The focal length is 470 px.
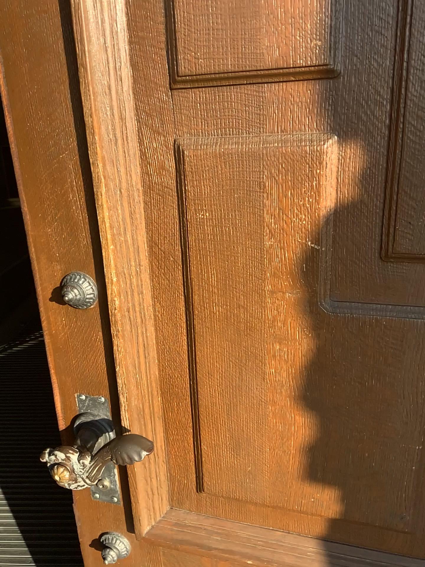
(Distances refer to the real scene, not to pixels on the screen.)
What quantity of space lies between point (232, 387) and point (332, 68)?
45cm

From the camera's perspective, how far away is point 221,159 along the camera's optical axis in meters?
0.60

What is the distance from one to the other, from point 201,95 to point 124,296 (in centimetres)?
30

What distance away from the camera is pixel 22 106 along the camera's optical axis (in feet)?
2.16

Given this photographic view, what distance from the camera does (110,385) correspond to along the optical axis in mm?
763

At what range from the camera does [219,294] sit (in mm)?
661

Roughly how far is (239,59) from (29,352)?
9.74ft

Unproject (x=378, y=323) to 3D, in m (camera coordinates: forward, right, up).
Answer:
(0.61, 0.22, -0.06)

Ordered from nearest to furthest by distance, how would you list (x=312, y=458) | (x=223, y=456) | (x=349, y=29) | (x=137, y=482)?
(x=349, y=29) → (x=312, y=458) → (x=223, y=456) → (x=137, y=482)

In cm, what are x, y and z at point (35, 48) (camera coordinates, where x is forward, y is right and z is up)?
(62, -23, 30)

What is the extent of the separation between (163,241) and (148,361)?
202 millimetres

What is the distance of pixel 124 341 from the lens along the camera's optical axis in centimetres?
72

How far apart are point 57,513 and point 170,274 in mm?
1588

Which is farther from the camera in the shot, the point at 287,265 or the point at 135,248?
the point at 135,248

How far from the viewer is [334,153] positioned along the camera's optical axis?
57 centimetres

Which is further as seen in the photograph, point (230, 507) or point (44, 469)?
point (44, 469)

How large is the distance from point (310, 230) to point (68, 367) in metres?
0.46

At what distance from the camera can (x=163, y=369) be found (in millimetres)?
750

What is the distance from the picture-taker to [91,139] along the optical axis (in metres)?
0.62

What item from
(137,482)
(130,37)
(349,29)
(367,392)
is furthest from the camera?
(137,482)

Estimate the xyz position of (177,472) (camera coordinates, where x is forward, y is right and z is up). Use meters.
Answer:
(0.81, -0.06, -0.33)

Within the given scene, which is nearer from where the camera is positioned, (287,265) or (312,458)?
(287,265)

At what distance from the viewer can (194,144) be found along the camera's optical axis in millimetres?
607
